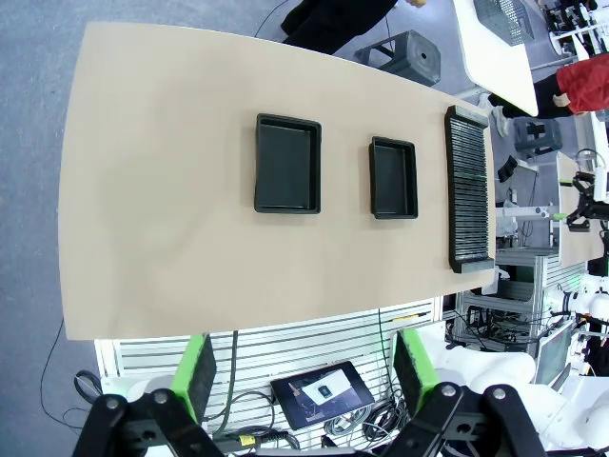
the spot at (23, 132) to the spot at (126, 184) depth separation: 49.9 cm
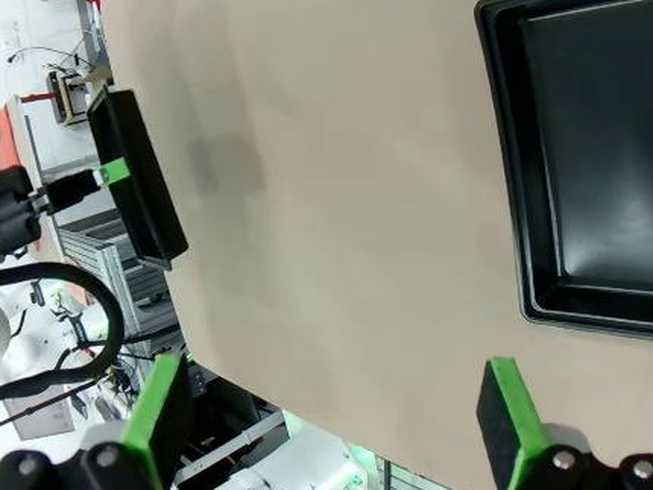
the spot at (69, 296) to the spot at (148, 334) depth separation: 55.0 cm
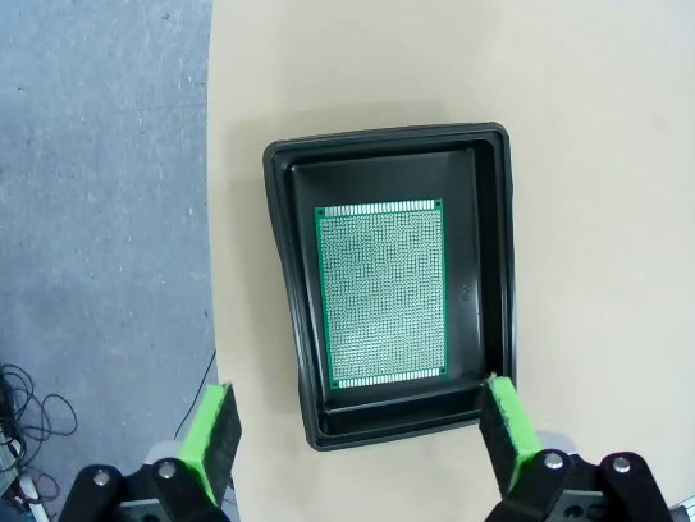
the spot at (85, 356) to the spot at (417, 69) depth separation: 86.8 cm
